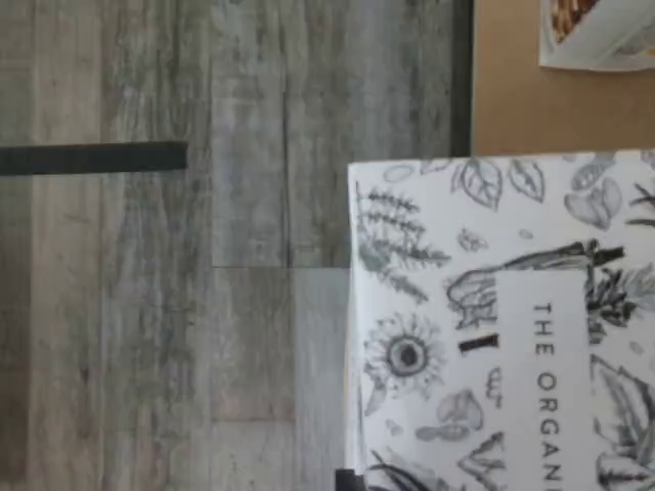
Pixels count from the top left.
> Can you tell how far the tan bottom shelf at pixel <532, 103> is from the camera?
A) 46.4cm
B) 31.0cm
B)
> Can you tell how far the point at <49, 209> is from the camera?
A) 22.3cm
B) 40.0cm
B)
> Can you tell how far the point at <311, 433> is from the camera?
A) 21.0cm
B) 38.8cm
B)
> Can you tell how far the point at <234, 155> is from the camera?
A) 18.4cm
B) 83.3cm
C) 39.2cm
C)
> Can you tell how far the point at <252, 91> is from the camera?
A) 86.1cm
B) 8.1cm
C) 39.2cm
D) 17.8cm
C)
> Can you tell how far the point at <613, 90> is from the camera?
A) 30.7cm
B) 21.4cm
A)
